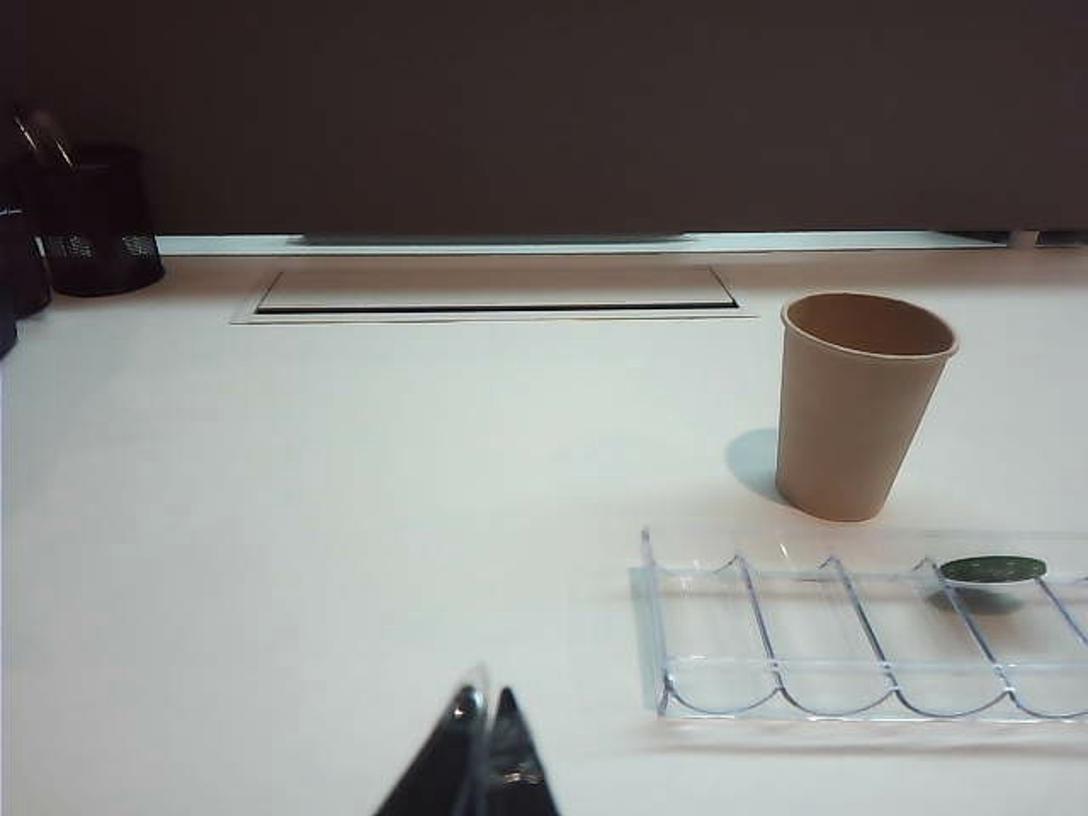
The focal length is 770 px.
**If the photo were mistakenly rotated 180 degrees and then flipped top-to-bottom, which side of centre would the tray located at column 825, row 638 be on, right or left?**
left

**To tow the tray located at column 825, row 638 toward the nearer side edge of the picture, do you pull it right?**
yes

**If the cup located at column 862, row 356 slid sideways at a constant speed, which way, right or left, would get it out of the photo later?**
left

